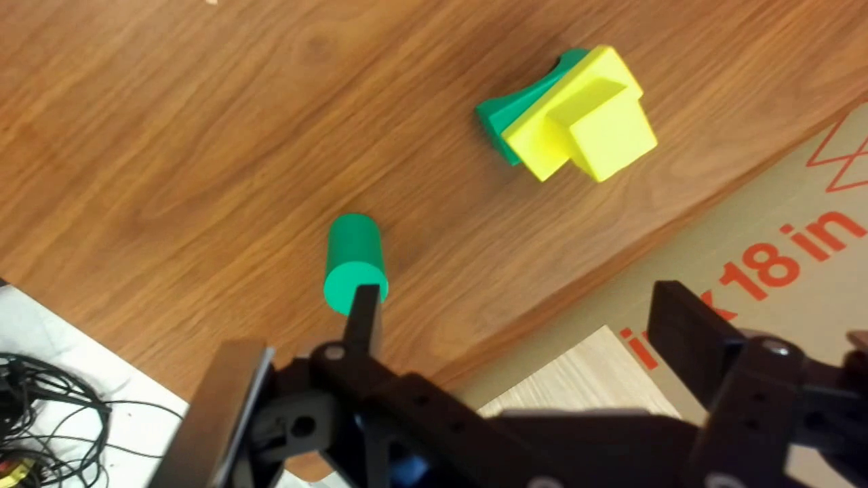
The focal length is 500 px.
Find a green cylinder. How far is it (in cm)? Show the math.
Position in the image: (354, 245)
Edges: (325, 268), (383, 258)
Size in pixels = √((383 − 325)² + (268 − 258)²) = 59 px
Physical size ≈ 2.7 cm
Distance from the camera = focal length × physical size / size in pixels = 500 × 2.7 / 59 = 22.9 cm
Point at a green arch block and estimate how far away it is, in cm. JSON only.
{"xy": [505, 112], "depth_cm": 23.8}
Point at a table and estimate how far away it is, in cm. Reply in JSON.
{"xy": [204, 156], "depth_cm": 25.4}
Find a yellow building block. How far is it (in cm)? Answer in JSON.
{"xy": [614, 138], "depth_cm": 20.5}
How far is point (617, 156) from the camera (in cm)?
20.8
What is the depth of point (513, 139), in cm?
23.0
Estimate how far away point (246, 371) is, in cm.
10.3
